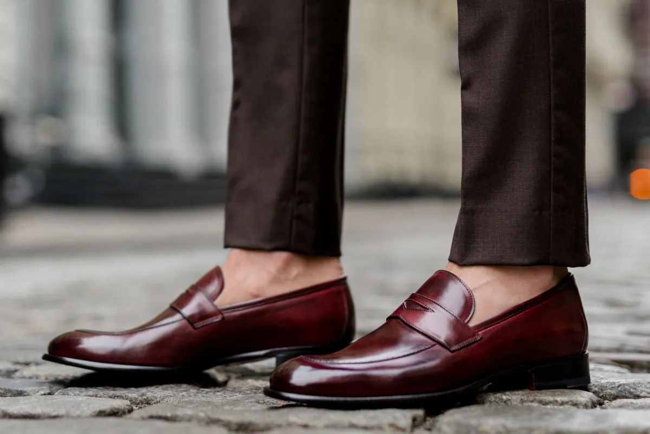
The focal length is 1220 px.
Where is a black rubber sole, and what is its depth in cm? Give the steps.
Pixel: (498, 381)
Endpoints: (266, 394), (589, 372)
Size in pixels = sqrt((589 - 266)^2 + (394 - 372)^2) = 324 px
Physical size: about 28.3 cm
Depth = focal length * physical size / size in pixels = 1220 * 28.3 / 324 = 106.6 cm
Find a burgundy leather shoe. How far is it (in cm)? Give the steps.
Pixel: (446, 351)
Endpoints: (264, 390), (584, 328)
Size in pixels = sqrt((584 - 264)^2 + (390 - 328)^2) = 326 px
Physical size: about 27.7 cm
Depth = focal length * physical size / size in pixels = 1220 * 27.7 / 326 = 103.7 cm
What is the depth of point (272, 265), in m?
1.187
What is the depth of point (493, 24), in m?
1.048
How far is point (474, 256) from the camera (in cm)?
105.5
